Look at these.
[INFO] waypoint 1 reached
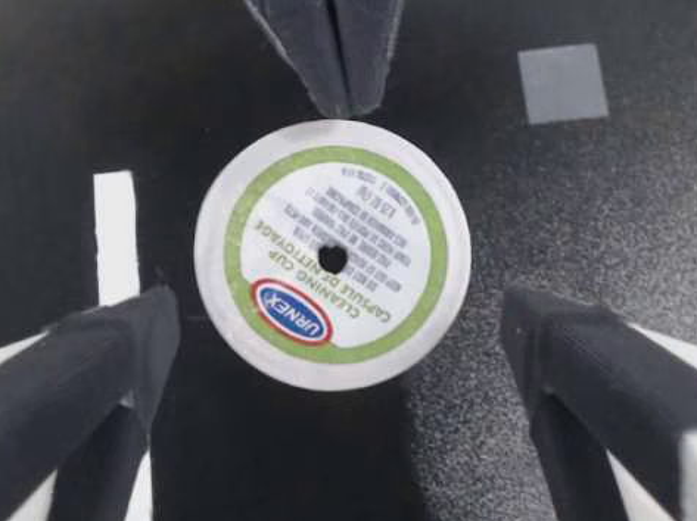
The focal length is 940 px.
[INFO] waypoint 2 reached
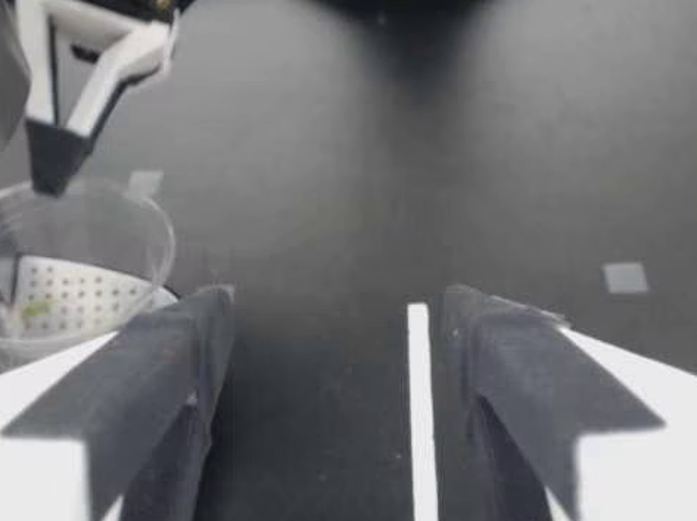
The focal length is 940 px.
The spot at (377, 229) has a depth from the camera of 0.510 meters.
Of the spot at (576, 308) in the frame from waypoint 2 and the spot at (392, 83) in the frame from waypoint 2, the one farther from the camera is the spot at (392, 83) in the frame from waypoint 2.
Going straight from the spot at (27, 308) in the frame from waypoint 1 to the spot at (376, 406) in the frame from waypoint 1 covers 0.079 meters.
